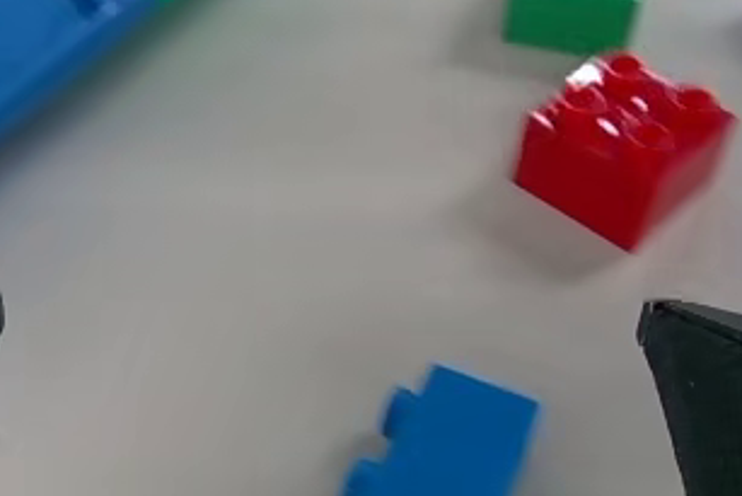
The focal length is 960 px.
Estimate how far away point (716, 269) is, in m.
0.199
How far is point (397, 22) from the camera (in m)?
0.265
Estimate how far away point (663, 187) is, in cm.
19.8
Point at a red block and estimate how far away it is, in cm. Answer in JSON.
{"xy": [629, 141], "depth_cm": 19.8}
